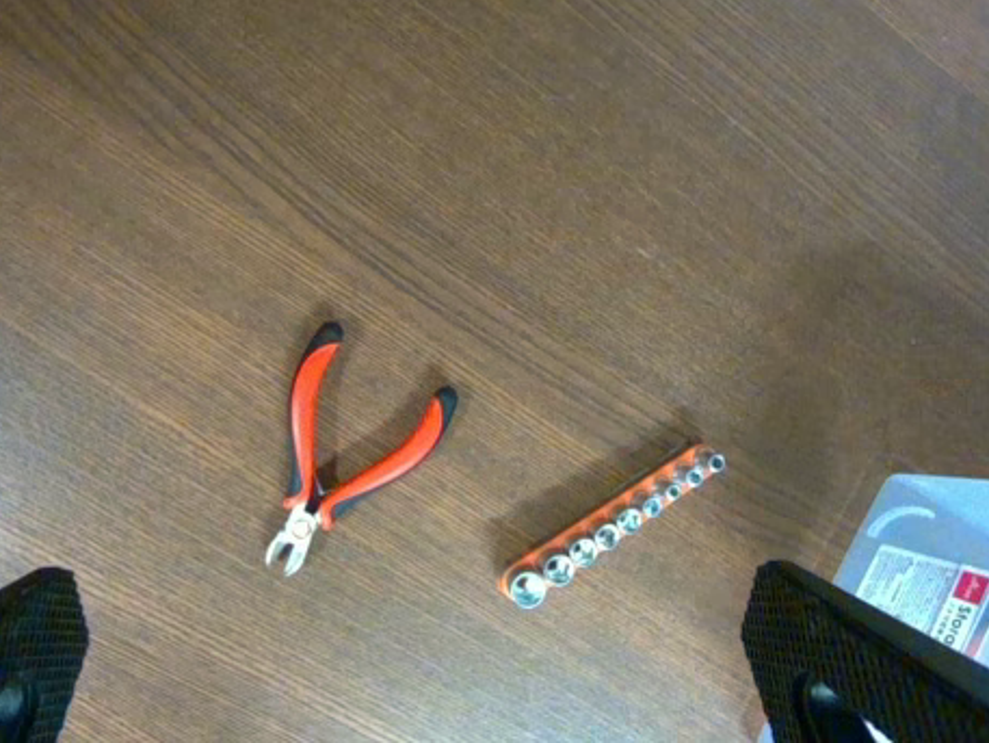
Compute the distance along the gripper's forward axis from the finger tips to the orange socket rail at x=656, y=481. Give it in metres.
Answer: 0.204 m
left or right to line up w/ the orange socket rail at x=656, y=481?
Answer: right
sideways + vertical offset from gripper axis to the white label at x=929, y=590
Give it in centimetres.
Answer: 21.9 cm right / 15.0 cm down
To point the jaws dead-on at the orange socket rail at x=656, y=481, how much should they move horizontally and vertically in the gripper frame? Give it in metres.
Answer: 0.113 m right / 0.130 m down
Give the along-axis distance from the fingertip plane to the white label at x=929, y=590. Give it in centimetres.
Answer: 15.3 cm
